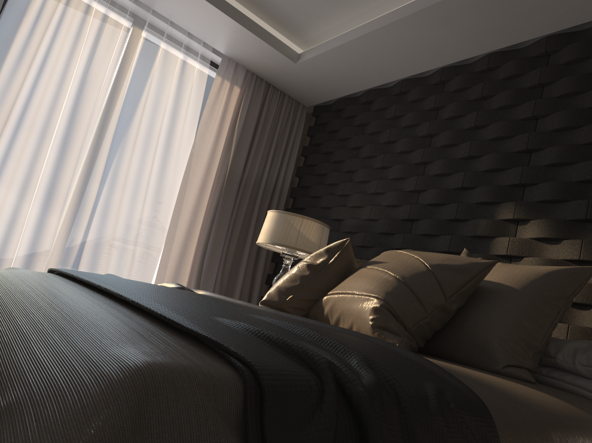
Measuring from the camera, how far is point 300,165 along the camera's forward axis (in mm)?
4929

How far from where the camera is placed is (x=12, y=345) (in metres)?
0.89

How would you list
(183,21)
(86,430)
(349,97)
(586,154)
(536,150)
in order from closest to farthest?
(86,430), (586,154), (536,150), (183,21), (349,97)

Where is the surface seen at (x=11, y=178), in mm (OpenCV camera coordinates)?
(-1749, -266, 3476)

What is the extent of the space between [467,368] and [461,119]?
6.87 feet

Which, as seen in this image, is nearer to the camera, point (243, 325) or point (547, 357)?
point (243, 325)

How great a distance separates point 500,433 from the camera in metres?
1.05

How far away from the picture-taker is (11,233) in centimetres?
347

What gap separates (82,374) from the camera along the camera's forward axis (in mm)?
719

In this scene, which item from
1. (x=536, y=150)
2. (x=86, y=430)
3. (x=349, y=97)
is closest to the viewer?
(x=86, y=430)

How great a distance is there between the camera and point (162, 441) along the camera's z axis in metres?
0.66

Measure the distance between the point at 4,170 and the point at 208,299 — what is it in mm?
2398

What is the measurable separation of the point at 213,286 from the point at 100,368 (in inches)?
143

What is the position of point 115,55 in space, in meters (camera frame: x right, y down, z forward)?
(-1.27, -1.18, 3.90)

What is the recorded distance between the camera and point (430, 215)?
3236 millimetres

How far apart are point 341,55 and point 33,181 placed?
2211 millimetres

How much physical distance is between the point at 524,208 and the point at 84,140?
290cm

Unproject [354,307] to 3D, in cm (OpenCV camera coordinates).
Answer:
(21, 31, 186)

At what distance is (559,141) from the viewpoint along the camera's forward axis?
2.61 meters

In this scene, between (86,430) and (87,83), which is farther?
(87,83)

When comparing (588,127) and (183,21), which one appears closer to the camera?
(588,127)

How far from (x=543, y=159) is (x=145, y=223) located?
2.85 meters

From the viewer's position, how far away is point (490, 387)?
1.29 meters
